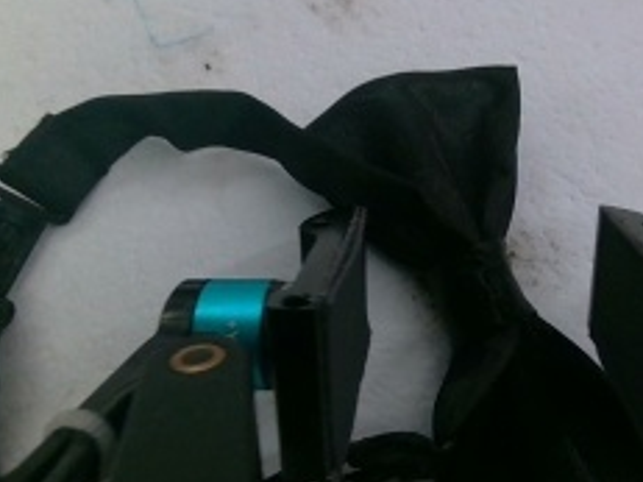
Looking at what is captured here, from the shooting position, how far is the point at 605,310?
0.088 metres

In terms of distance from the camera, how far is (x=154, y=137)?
139 millimetres

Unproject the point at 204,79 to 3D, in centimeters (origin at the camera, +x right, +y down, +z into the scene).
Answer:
(-2.6, -3.7, 14.3)

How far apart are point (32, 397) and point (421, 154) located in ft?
0.284

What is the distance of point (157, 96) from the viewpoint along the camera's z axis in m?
0.132

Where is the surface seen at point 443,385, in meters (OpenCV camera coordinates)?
(0.023, 0.027, 0.112)

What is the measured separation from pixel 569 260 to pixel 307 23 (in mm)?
82

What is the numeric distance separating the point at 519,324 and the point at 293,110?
74 mm

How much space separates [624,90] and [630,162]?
1.9 centimetres

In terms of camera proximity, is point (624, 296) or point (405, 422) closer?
point (624, 296)

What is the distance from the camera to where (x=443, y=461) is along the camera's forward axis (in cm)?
9.4

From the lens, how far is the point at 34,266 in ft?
0.434

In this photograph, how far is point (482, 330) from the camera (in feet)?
0.331

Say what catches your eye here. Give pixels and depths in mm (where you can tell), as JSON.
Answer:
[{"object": "looped black strap", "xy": [112, 135], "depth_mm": 135}, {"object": "black bow tie", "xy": [446, 171]}]

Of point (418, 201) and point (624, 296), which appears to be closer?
point (624, 296)

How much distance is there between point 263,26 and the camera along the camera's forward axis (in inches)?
5.76

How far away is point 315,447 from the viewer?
75mm

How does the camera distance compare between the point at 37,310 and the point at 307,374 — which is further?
the point at 37,310
